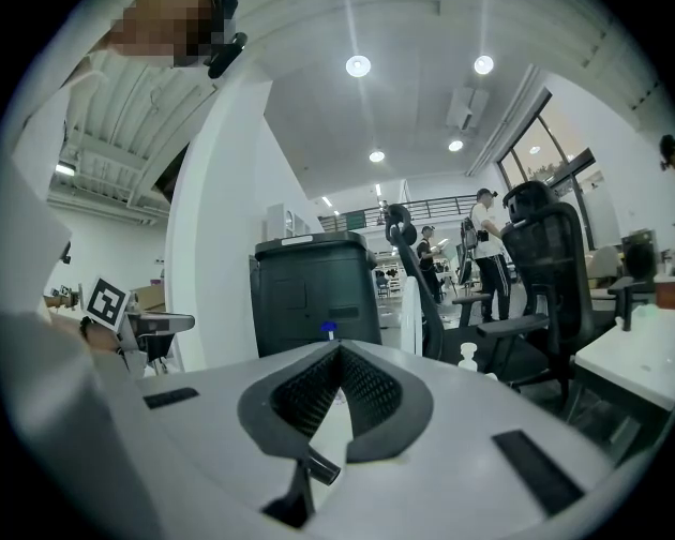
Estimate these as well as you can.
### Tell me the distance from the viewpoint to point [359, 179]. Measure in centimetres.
591.0 centimetres

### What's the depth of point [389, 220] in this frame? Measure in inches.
30.5 inches

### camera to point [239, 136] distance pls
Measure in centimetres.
56.5 centimetres

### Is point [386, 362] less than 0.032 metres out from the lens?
no

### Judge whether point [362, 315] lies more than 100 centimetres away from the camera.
no

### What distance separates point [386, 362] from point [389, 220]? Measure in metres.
0.798 metres

